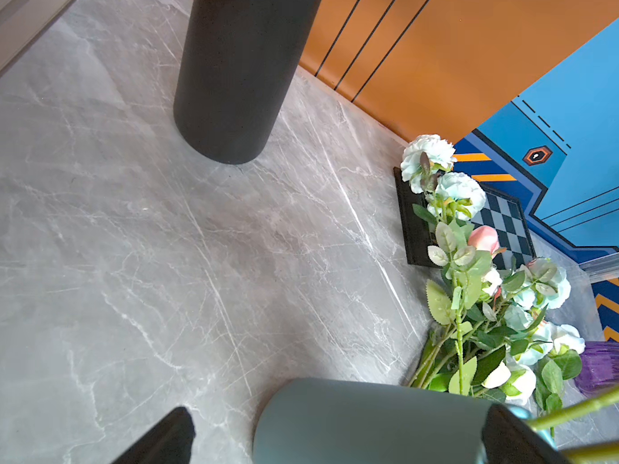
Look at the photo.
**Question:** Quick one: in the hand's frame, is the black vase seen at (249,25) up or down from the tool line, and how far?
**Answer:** Up by 126 millimeters.

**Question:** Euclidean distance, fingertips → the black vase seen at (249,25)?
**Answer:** About 244 millimeters.

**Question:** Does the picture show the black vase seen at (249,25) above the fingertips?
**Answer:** Yes.

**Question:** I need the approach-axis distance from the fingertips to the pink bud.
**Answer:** About 323 millimeters.

